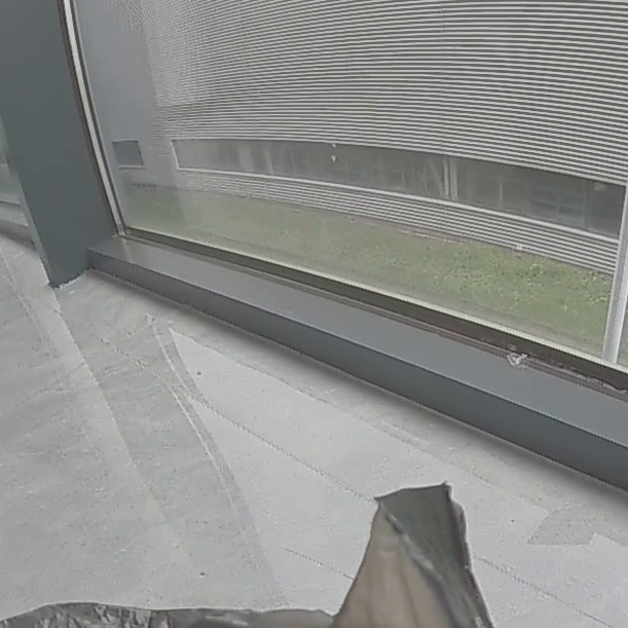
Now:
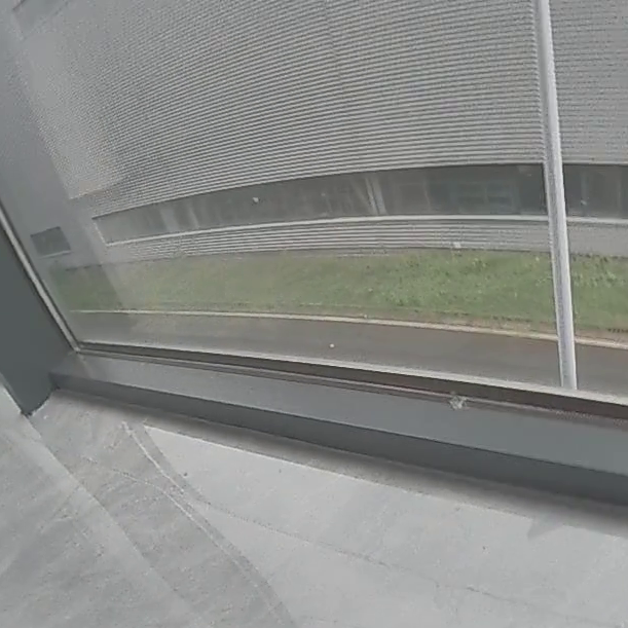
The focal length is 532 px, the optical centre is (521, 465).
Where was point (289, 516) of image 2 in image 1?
[299, 440]
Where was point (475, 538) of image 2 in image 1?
[504, 508]
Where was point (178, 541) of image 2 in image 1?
[170, 439]
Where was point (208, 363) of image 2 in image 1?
[253, 269]
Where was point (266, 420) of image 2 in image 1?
[300, 337]
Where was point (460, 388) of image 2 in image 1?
[522, 345]
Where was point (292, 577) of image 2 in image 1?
[285, 504]
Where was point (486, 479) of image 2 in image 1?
[529, 450]
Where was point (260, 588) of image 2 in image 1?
[246, 508]
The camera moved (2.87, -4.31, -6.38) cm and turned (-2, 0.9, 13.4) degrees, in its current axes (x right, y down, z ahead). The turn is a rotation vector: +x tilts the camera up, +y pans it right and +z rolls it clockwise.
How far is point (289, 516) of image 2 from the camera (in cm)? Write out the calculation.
Match in image 1: (299, 440)
Lens distortion: too large to triangulate
Depth ≈ 52.5 cm
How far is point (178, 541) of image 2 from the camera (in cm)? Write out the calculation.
Match in image 1: (170, 439)
Lens distortion: too large to triangulate
Depth ≈ 52.0 cm
